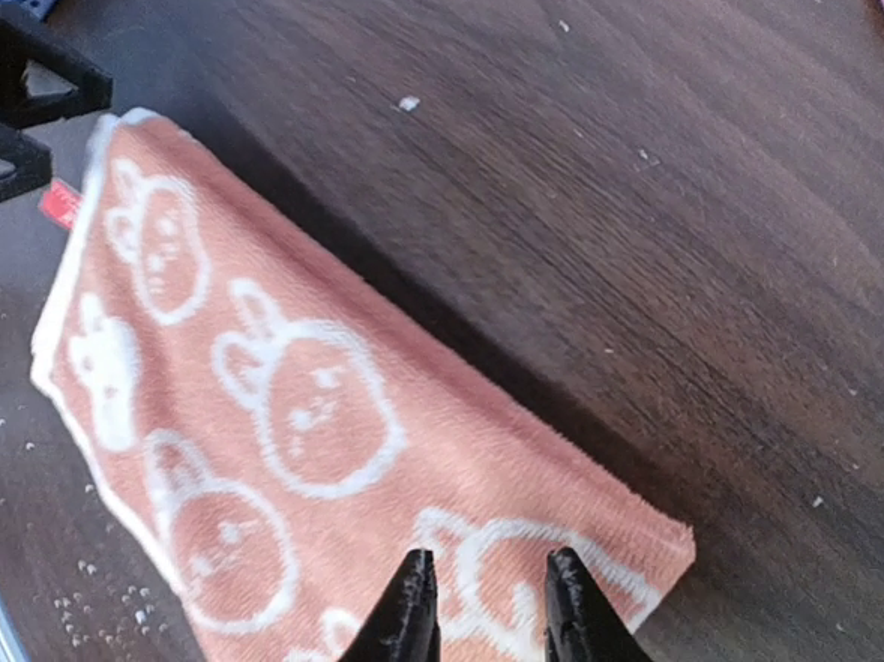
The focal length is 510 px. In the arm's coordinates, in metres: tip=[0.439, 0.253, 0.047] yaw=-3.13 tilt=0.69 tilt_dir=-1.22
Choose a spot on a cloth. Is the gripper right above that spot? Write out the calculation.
Cloth: pixel (251, 406)
Where the gripper would land: (506, 555)
Offset right in the image ≈ -0.073 m
Offset up in the image ≈ 0.034 m
Image right, in the arm's axes = (cos(yaw), sin(yaw)) = (cos(-3.13), sin(-3.13)) = (-1.000, -0.012)
Image up, in the arm's axes = (-sin(yaw), cos(yaw)) = (0.012, -1.000)
Move = offset right × image right + offset up × image up = -0.073 × (-1.000, -0.012) + 0.034 × (0.012, -1.000) = (0.073, -0.033) m
Target = tip + move = (0.439, 0.253) + (0.073, -0.033) = (0.512, 0.220) m
Distance to move = √(0.073² + (-0.033)²) = 0.080 m
Lined up (within 0.02 m)? 0.080 ≥ 0.02, so no
